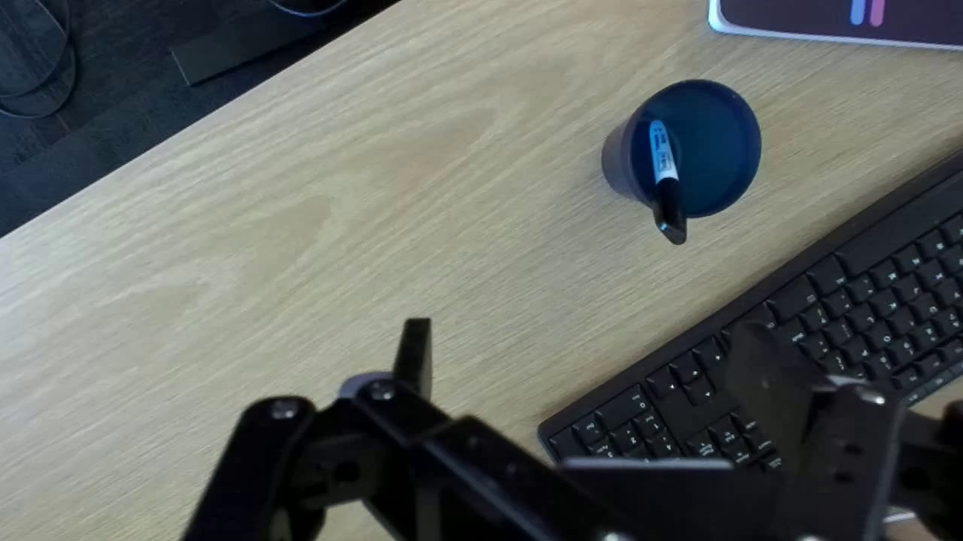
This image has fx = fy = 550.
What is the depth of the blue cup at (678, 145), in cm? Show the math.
True span ≈ 7.5 cm
Edge pixels: (642, 105), (732, 203)
Span in pixels = √((732 − 642)² + (203 − 105)²) = 133 px
Distance = focal length × true span ÷ span in pixels = 550 × 7.5 ÷ 133 = 31.0 cm
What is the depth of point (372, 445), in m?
0.110
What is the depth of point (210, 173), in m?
0.374
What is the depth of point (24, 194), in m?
1.092
